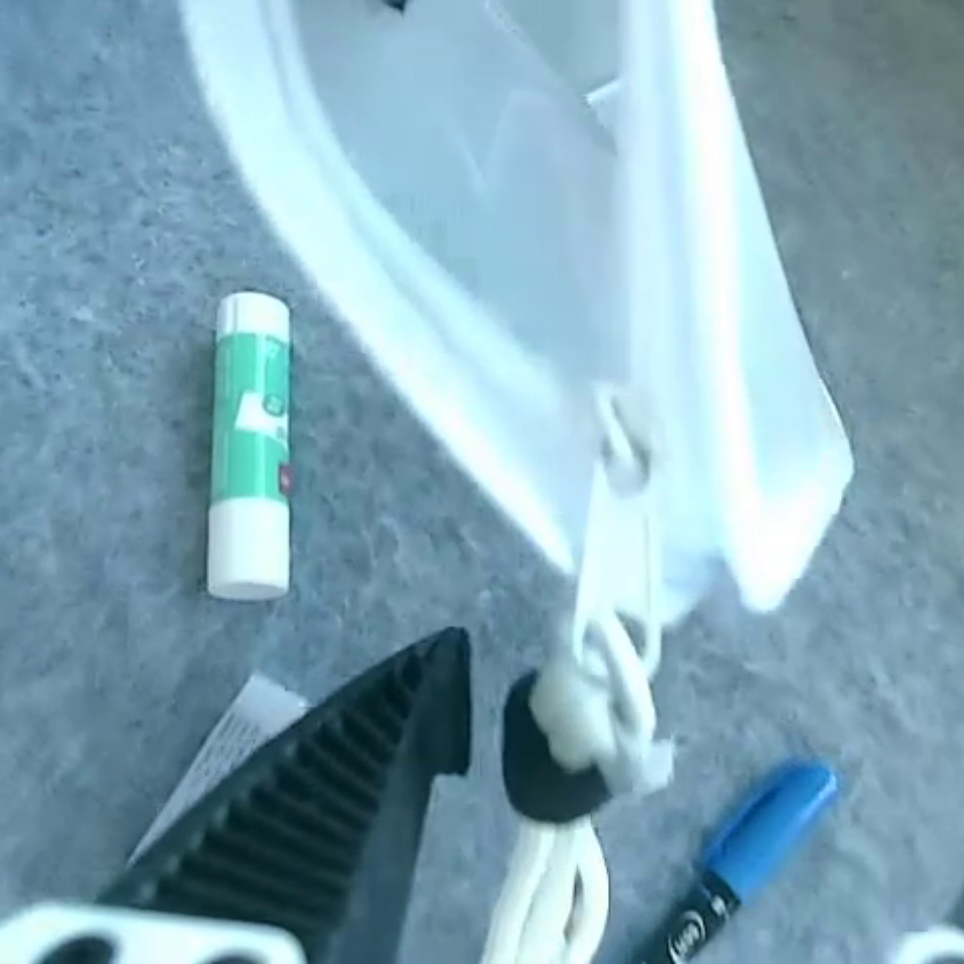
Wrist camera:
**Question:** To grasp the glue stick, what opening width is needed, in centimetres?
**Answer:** 1.9 cm.

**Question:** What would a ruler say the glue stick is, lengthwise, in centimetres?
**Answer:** 8.4 cm.

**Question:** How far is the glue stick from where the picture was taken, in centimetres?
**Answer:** 22.9 cm.

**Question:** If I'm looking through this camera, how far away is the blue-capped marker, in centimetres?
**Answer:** 23.0 cm.

